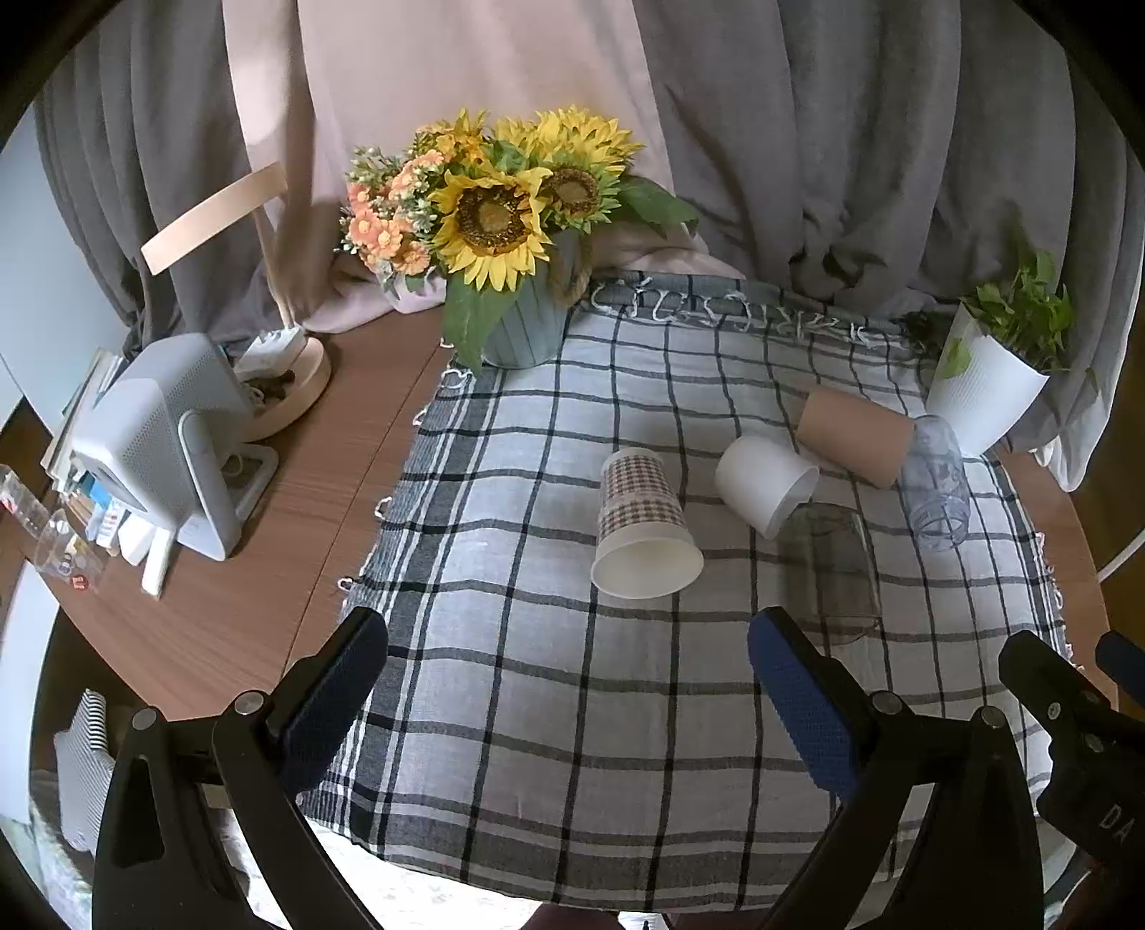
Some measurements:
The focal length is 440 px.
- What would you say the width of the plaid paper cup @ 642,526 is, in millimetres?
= 60
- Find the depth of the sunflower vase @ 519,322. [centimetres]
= 41.4
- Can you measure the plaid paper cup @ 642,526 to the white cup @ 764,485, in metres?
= 0.101
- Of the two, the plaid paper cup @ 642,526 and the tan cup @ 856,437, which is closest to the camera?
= plaid paper cup
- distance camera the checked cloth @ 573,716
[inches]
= 10.2
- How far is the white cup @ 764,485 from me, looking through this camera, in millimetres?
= 292
